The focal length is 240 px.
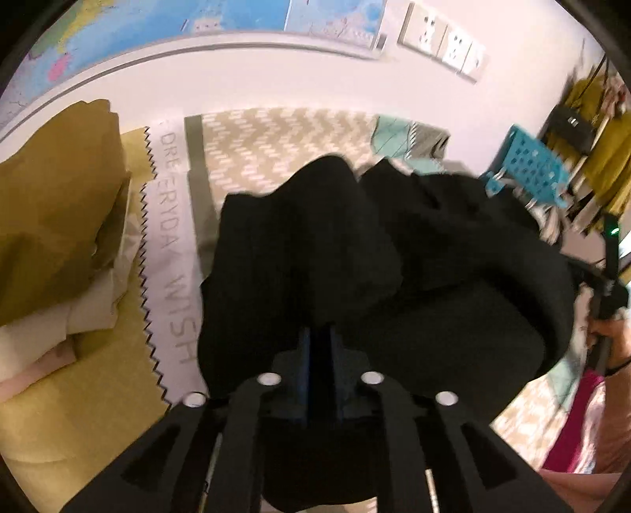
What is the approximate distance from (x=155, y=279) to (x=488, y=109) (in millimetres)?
708

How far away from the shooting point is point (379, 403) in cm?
6.3

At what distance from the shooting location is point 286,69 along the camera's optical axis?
0.220 meters

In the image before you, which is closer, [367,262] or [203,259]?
[367,262]

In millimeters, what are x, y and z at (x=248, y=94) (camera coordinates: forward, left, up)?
(232, 83, 218)

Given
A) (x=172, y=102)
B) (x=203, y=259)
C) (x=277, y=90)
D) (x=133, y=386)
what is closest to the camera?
(x=133, y=386)

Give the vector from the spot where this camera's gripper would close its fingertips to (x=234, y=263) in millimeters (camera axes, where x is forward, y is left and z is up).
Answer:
(4, 47, 39)

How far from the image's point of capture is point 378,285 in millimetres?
137

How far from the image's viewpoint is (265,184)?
8.88 inches

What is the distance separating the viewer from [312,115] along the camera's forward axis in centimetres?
28.1

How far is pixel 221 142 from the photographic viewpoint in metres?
0.254

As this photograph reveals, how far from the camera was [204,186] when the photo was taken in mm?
208

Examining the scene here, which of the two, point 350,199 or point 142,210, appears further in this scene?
point 142,210

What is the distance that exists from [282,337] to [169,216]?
0.514 feet

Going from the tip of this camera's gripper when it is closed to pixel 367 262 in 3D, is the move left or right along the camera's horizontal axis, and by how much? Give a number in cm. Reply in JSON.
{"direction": "right", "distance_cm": 2.9}

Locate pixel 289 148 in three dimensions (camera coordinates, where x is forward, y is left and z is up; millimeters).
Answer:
(300, 37, 167)

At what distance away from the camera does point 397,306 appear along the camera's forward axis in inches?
5.63

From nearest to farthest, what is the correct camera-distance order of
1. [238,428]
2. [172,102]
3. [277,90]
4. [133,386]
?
1. [238,428]
2. [133,386]
3. [172,102]
4. [277,90]

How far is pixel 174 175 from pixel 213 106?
107 millimetres

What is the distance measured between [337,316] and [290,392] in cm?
5.7

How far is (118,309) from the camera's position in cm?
13.1

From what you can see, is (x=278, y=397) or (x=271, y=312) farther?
(x=271, y=312)

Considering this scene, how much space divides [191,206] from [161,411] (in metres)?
0.171

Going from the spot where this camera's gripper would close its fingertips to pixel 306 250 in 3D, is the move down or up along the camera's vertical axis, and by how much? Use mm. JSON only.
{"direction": "up", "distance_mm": 46}

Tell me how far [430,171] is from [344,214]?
27.4 centimetres

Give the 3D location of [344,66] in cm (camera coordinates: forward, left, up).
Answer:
(23.9, -3.8, 27.6)

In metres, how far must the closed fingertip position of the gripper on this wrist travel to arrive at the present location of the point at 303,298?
0.023
